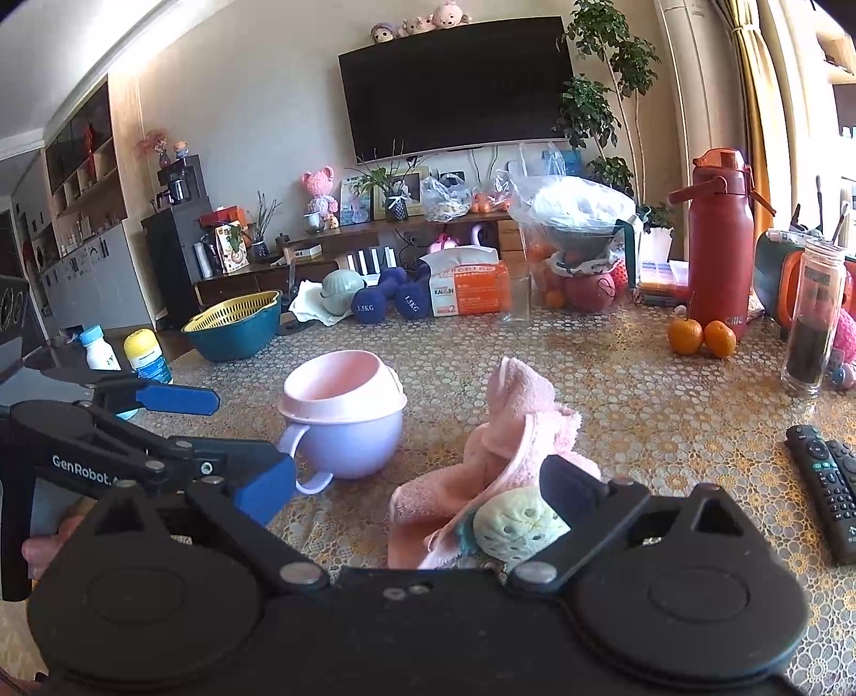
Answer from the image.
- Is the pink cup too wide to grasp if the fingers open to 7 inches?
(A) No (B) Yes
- (A)
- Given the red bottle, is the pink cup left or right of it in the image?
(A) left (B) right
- (A)
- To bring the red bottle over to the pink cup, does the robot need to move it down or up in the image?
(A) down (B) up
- (A)
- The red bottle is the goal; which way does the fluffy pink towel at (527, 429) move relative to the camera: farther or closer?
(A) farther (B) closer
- (A)
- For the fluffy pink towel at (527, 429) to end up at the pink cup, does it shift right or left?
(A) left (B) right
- (A)
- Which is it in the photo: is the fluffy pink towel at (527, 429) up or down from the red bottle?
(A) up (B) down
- (B)
